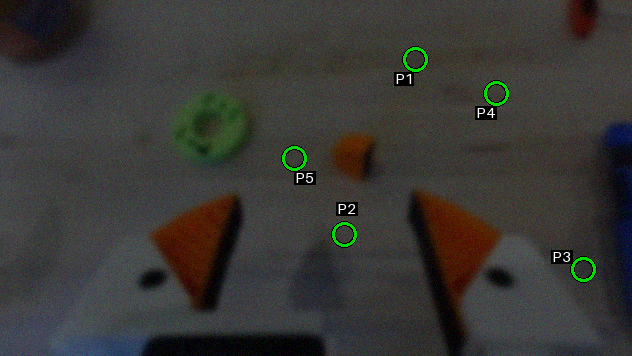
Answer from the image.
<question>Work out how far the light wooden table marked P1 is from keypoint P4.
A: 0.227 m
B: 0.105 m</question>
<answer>B: 0.105 m</answer>
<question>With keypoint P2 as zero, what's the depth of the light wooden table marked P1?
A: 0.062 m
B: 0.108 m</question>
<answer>A: 0.062 m</answer>
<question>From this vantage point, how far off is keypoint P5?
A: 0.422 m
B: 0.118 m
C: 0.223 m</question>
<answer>A: 0.422 m</answer>
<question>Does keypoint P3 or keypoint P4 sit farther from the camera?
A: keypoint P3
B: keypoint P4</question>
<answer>B: keypoint P4</answer>
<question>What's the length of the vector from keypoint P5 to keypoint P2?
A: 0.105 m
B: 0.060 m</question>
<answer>A: 0.105 m</answer>
